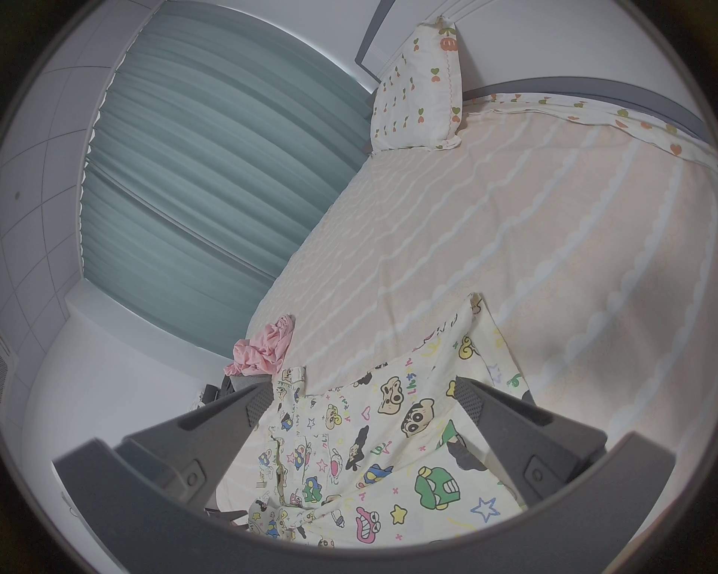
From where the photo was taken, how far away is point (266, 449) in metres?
0.360

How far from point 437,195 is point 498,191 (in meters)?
0.134

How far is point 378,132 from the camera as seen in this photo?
28.07 inches

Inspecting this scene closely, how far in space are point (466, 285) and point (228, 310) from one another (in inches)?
88.50

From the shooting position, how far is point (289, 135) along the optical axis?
42.65 inches

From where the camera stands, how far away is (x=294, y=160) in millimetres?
1194

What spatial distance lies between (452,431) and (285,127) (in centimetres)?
163.3

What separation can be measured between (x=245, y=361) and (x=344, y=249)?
51.1cm

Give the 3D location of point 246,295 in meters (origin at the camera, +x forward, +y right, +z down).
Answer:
(1.782, -1.126, 0.086)

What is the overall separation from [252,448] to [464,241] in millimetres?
807

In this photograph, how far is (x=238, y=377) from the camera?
1.824 feet

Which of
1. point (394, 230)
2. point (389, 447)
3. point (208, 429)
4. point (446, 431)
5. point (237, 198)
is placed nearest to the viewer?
point (208, 429)

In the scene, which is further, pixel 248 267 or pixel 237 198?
pixel 248 267

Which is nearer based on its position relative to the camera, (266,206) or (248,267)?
(266,206)

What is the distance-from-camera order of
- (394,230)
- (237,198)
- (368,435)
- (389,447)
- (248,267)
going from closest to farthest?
(389,447), (368,435), (394,230), (237,198), (248,267)

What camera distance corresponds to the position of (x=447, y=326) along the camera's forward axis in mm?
220

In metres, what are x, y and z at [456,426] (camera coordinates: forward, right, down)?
(0.146, 0.092, 0.131)

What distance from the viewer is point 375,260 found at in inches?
16.69

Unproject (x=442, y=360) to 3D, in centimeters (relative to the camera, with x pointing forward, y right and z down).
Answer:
(18.7, 8.8, 7.8)

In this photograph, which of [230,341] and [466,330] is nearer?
[466,330]

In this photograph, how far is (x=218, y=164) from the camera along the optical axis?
1079mm

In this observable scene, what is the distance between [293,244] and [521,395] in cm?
166.9

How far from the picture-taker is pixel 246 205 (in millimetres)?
1311
